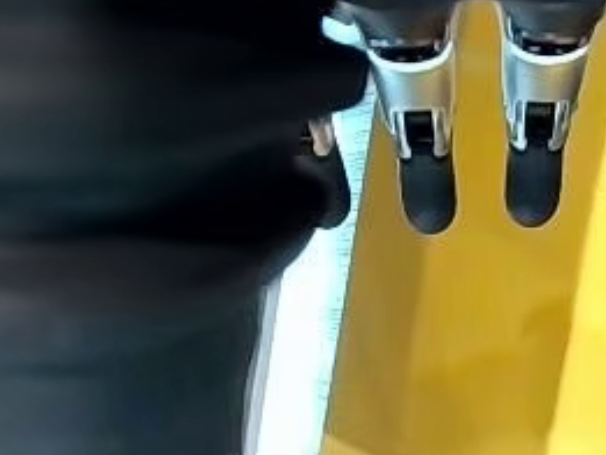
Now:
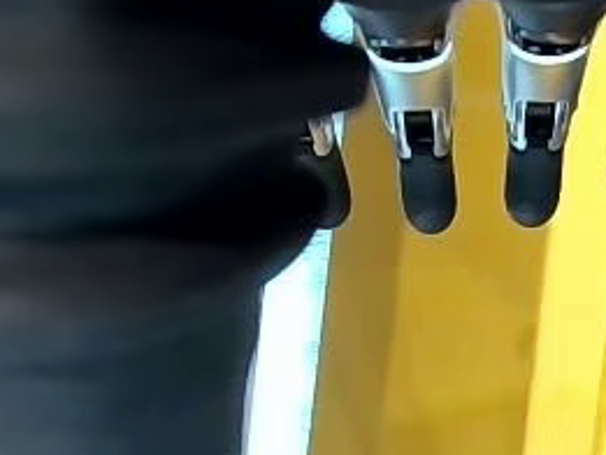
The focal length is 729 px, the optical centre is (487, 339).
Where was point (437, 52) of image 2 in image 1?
on the gripper
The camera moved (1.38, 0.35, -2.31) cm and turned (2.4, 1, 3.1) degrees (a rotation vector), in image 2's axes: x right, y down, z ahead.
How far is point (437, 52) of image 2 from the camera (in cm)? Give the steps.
Same point in image 1: it moves with the camera, so can't triangulate
Estimated depth: about 13.8 cm
